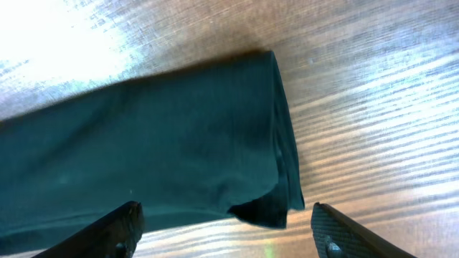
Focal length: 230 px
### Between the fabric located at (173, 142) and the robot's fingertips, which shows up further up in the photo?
the fabric located at (173, 142)

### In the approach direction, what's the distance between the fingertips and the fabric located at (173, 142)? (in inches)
approx. 3.1 inches

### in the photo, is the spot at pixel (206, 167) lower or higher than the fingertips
higher

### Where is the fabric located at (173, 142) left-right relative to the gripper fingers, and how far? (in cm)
left by 4.0 centimeters

